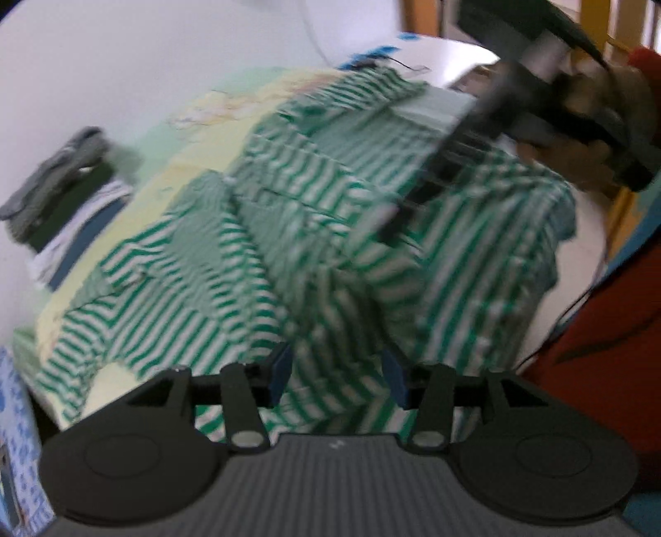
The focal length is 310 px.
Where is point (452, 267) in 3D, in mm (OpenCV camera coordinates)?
(92, -9, 247)

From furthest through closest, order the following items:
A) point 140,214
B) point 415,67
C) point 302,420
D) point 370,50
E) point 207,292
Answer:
point 370,50
point 415,67
point 140,214
point 207,292
point 302,420

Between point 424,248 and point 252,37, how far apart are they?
812mm

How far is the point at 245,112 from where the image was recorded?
49.9cm

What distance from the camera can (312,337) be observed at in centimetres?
23.1

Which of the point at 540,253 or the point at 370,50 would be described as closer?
the point at 540,253

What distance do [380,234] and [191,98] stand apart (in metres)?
0.726

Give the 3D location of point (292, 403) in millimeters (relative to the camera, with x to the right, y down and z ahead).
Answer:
(-37, 94, 215)

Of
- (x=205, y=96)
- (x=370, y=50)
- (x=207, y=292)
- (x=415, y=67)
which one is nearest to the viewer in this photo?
(x=207, y=292)

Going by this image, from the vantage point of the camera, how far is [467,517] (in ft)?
0.114

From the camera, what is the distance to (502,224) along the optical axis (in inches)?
10.09

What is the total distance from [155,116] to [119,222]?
349mm

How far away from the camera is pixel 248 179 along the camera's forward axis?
32.0cm

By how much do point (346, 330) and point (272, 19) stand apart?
913 millimetres

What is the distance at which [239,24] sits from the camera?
582 mm

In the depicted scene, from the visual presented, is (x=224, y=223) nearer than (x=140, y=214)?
Yes

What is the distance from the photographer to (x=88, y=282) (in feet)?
0.982

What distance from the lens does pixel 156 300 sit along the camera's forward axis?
0.949 ft

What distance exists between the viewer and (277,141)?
342 millimetres

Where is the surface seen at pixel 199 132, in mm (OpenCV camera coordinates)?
(-275, -281, 500)

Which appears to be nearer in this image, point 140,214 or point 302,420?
point 302,420

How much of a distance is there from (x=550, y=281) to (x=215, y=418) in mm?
321

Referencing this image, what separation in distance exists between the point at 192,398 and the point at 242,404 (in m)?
0.023
